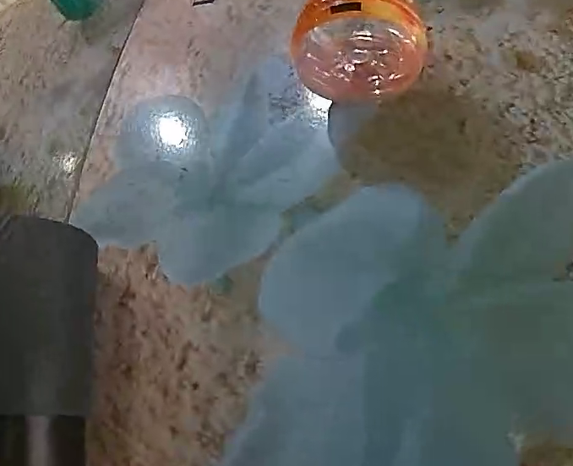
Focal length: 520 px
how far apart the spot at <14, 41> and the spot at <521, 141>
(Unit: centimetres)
around 54 centimetres

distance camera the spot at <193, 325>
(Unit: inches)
around 10 inches

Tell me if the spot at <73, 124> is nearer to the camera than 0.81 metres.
yes

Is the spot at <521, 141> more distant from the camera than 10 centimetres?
yes

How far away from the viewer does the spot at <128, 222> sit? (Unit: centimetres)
around 31 centimetres

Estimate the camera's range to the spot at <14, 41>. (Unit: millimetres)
around 516 millimetres

